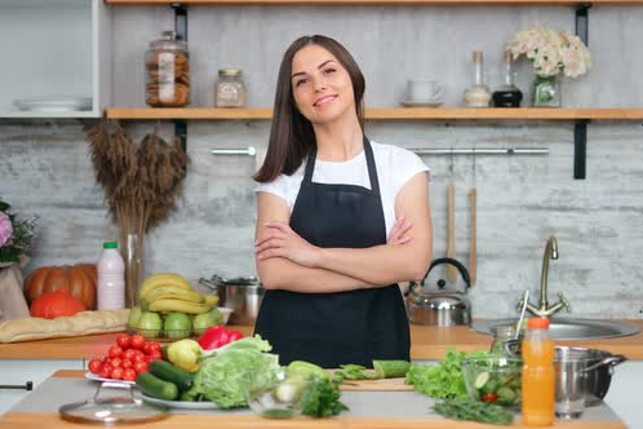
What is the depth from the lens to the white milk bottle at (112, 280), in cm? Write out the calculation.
Edges: (111, 241), (110, 310)
Physical size across the line of sight ~ 25.7 cm
Size in pixels = sqrt((111 - 110)**2 + (310 - 241)**2) = 69 px
Focal length ~ 1070 px
Distance = focal length * physical size / size in pixels = 1070 * 25.7 / 69 = 398.5 cm
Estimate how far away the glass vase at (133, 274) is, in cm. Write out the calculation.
Edges: (133, 232), (133, 305)
Physical size across the line of sight ~ 27.8 cm
Size in pixels = 305 - 232 = 73 px
Distance = focal length * physical size / size in pixels = 1070 * 27.8 / 73 = 407.5 cm
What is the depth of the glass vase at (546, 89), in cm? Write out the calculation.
Edges: (546, 76), (546, 107)
Physical size across the line of sight ~ 11.5 cm
Size in pixels = 107 - 76 = 31 px
Distance = focal length * physical size / size in pixels = 1070 * 11.5 / 31 = 396.9 cm
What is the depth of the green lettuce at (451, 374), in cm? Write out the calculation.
Edges: (405, 381), (488, 352)
Physical size across the line of sight ~ 18.2 cm
Size in pixels = sqrt((488 - 405)**2 + (381 - 352)**2) = 88 px
Distance = focal length * physical size / size in pixels = 1070 * 18.2 / 88 = 221.3 cm
